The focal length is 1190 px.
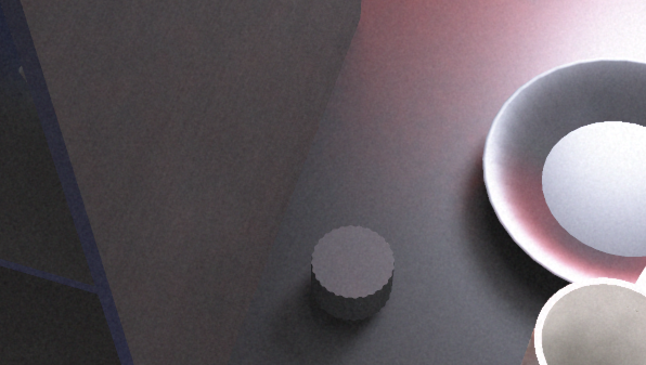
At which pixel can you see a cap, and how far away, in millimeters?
(352,273), 614 millimeters

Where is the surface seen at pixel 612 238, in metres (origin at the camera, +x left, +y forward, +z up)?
(-0.157, 0.651, -0.031)

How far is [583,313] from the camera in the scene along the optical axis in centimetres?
55.6

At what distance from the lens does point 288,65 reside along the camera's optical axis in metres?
0.573

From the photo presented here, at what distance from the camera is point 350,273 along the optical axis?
61.4cm

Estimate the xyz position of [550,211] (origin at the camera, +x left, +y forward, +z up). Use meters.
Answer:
(-0.125, 0.660, -0.016)

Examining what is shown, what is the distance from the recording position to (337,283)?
2.004 feet

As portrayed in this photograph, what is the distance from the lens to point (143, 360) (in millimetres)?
455

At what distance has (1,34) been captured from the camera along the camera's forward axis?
45.5 centimetres

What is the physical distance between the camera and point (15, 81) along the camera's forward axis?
0.442m

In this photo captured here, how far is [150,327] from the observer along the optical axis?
45.2 cm

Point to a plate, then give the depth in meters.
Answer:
(620, 174), 0.674 meters

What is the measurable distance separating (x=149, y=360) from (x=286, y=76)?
0.172m

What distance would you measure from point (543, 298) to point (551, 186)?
6.9cm
